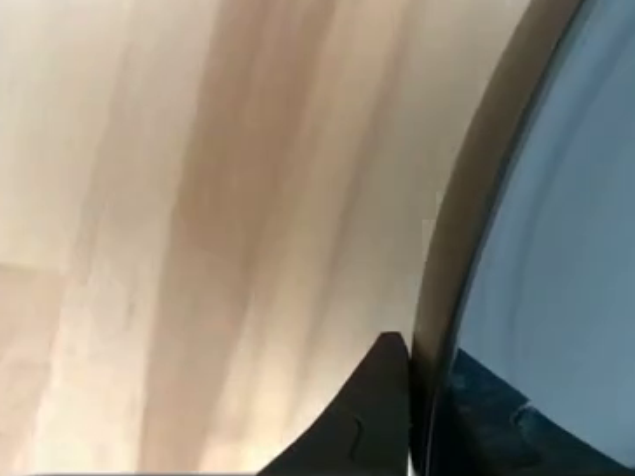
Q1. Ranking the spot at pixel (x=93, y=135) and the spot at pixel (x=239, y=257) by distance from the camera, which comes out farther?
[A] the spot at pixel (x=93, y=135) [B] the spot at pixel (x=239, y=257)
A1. [B] the spot at pixel (x=239, y=257)

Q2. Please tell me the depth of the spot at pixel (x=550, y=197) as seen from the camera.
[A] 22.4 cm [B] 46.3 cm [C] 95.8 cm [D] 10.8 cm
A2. [D] 10.8 cm

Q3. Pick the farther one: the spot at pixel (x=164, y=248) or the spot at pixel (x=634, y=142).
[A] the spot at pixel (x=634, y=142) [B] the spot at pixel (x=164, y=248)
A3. [B] the spot at pixel (x=164, y=248)

